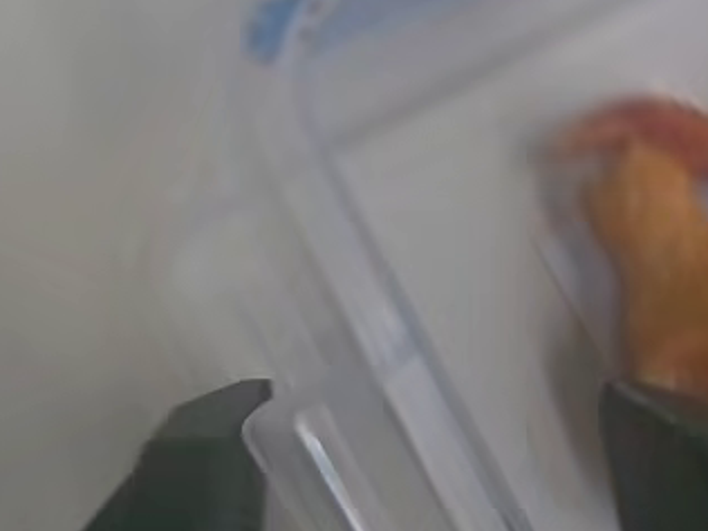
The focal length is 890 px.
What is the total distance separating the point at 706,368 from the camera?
13.4 cm

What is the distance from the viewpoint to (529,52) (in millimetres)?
161

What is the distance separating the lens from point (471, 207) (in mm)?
148

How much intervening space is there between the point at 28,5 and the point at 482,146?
0.074 meters

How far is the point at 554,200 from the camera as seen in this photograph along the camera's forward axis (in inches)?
6.09

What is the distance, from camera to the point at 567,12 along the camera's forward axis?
167 millimetres

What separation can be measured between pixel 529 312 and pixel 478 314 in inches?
0.40

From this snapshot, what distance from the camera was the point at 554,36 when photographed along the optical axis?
16.4 centimetres

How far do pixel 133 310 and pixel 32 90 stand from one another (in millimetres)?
34

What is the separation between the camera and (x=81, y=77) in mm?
127

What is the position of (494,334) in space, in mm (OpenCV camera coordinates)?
(23, 11, 143)

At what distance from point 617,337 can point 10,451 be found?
0.099 meters

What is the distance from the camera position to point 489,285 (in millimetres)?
145

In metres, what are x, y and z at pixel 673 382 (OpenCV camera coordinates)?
(0.050, 0.018, 0.135)

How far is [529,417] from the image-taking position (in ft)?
0.461

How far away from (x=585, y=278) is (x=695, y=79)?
2.08 inches

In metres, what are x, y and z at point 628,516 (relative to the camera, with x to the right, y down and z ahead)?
(0.029, 0.026, 0.090)
